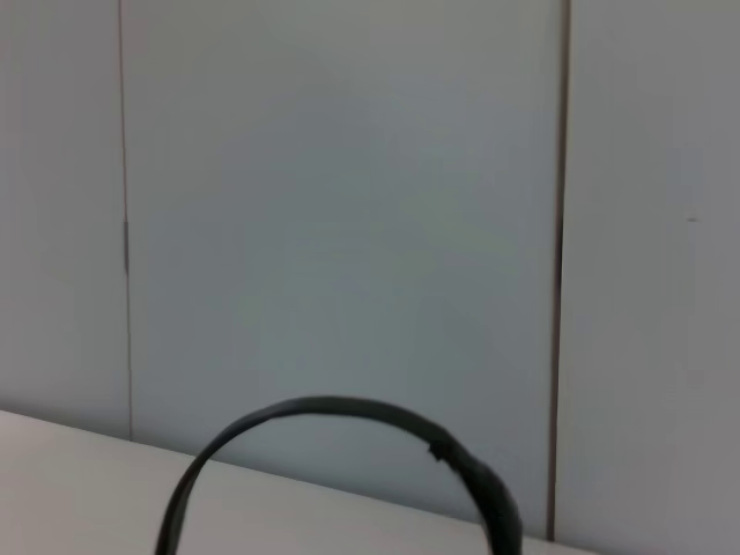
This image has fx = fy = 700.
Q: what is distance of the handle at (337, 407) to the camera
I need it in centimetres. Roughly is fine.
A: roughly 55 cm
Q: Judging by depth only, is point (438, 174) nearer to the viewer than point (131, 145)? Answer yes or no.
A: yes
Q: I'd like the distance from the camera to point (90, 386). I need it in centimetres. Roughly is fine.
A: roughly 68 cm
